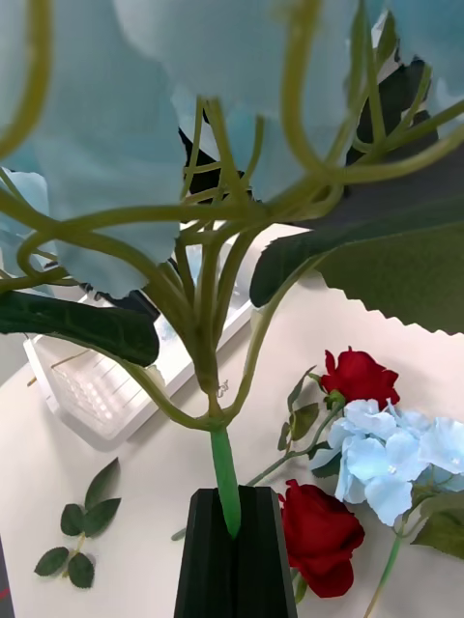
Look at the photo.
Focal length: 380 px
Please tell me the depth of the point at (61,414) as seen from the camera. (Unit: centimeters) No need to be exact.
50cm
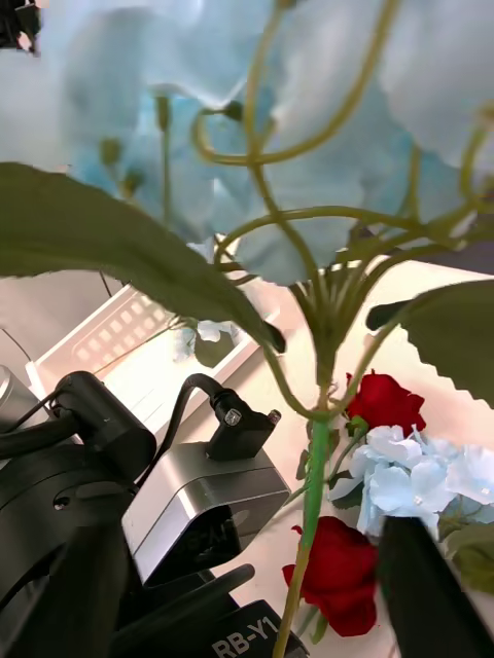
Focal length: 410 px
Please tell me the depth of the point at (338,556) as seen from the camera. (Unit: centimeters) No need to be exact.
33cm
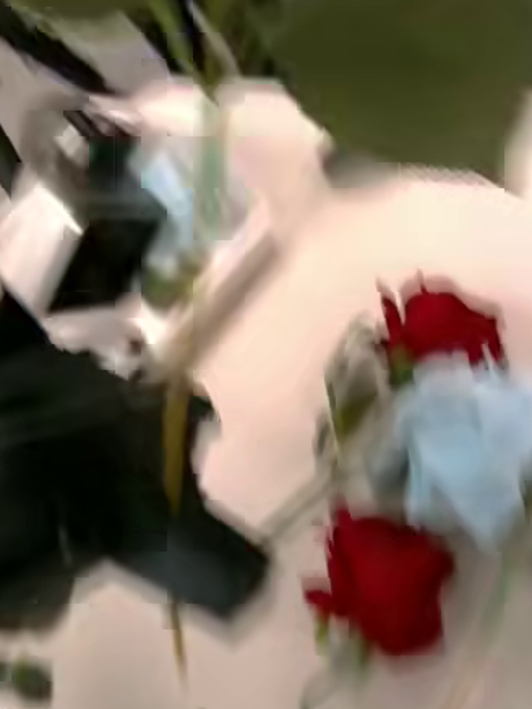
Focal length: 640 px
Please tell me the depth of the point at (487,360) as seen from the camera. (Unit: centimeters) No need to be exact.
40cm
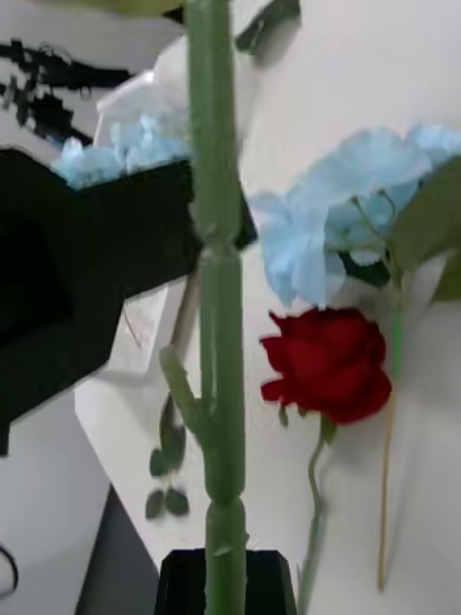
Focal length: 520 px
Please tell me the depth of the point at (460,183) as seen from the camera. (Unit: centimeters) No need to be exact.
25cm
